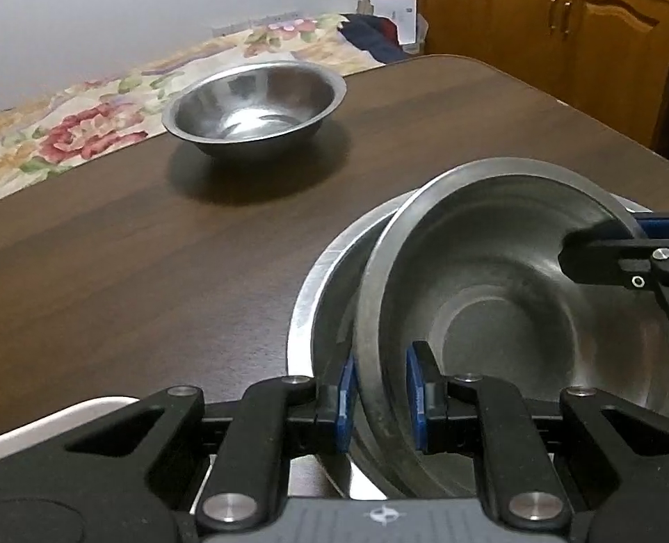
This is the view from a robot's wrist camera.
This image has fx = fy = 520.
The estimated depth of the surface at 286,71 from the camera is 38.4 centimetres.
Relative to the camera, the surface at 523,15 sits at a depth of 137.2 centimetres.
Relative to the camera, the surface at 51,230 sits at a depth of 31.1 centimetres.
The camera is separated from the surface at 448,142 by 35.2 centimetres.
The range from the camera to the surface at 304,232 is 29.0 centimetres.
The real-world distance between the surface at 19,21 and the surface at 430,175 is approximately 193.3 centimetres.
